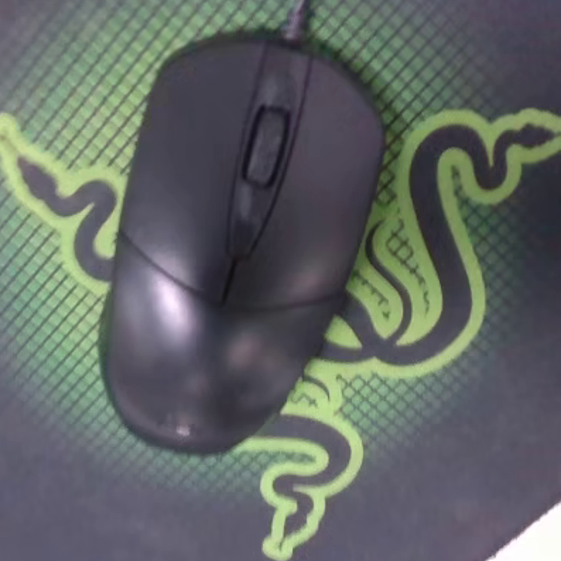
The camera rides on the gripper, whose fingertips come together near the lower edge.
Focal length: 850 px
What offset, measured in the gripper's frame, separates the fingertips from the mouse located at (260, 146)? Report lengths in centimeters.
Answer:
1.0 cm to the right, 4.0 cm up, 9.5 cm forward
